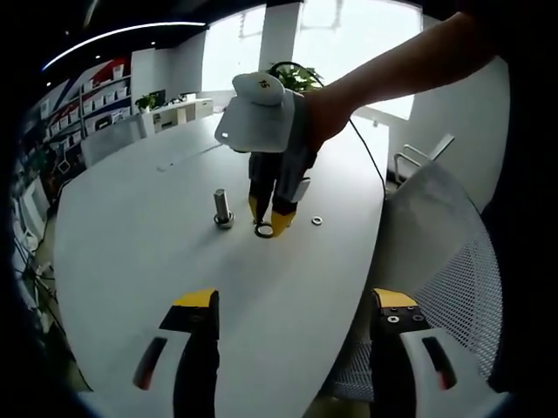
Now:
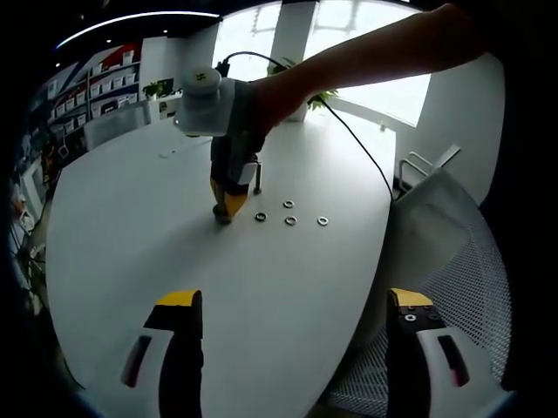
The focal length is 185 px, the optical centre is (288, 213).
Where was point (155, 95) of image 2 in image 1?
[148, 107]
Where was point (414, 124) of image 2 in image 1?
[406, 117]
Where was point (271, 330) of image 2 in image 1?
[273, 326]
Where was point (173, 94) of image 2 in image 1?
[165, 105]
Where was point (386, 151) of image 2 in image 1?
[379, 147]
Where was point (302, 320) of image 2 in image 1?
[301, 315]
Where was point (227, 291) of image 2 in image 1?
[232, 293]
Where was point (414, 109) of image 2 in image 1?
[406, 102]
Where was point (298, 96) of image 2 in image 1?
moved
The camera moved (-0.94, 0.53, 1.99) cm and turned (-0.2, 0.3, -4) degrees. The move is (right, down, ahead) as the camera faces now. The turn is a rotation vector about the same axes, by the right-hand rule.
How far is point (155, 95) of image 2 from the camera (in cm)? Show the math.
In image 1: (148, 107)
Lens distortion: too large to triangulate
Depth by eye: about 170.0 cm
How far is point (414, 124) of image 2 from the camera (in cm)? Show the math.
In image 1: (406, 117)
Lens distortion: too large to triangulate
Depth by eye: about 159.8 cm
